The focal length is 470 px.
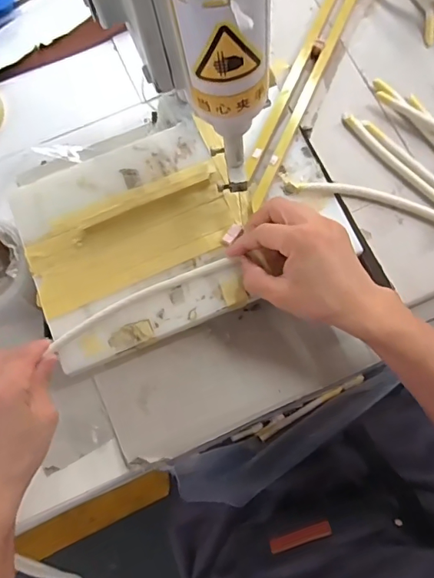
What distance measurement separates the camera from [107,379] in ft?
1.57

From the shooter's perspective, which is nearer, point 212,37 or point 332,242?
point 212,37

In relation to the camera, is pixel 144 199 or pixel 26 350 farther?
pixel 144 199

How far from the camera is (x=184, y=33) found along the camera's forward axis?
26.3cm

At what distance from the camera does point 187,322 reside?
1.415 ft

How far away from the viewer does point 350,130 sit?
18.27 inches

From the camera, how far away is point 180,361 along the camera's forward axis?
0.48m

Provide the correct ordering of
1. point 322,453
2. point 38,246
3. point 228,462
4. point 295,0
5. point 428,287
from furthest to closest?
1. point 322,453
2. point 228,462
3. point 295,0
4. point 38,246
5. point 428,287

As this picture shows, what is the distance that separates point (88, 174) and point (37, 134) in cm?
14.1

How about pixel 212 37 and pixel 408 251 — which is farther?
pixel 408 251

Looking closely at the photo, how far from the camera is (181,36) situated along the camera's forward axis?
0.877 feet

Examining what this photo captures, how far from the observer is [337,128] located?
1.540ft

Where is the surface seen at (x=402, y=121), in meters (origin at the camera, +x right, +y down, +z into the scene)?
(0.184, -0.164, 0.462)

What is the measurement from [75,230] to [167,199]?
0.10 m

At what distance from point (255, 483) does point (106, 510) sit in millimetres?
764

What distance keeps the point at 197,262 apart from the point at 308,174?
5.51 inches

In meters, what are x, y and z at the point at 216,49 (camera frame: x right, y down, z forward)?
(0.000, -0.130, 0.263)

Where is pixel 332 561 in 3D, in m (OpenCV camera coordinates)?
(0.103, 0.242, 0.393)

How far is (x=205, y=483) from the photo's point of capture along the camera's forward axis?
1.743 ft

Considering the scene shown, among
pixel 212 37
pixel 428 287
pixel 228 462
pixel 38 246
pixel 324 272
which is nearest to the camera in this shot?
pixel 212 37

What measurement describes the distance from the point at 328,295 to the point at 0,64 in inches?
19.17

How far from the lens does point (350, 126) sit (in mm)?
462

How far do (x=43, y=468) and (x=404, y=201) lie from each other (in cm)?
43.6
